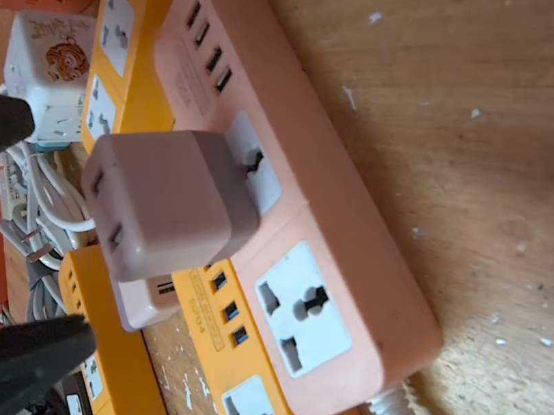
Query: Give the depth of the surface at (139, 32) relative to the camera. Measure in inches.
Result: 8.5 in.
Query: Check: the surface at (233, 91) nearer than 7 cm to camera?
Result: No.
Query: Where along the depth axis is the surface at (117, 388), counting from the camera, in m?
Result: 0.299 m.
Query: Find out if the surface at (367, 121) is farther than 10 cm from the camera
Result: Yes.
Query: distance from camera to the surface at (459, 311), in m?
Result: 0.139 m.
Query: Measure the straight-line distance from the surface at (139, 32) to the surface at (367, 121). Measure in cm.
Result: 12.2 cm.
